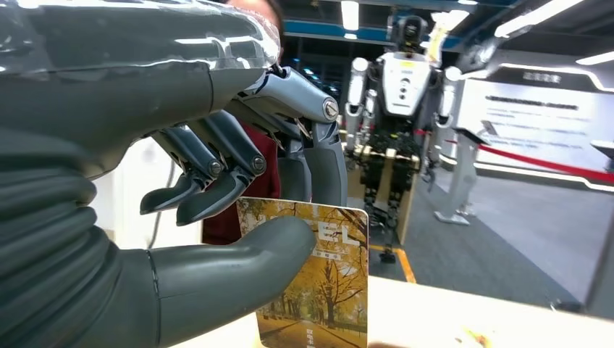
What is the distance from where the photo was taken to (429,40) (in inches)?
73.53

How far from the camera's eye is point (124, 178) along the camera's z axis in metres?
0.39

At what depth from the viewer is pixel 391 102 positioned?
74.05 inches

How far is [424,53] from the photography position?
1.87m

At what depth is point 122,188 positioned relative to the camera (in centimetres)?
38.9

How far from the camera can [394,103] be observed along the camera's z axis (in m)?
1.88
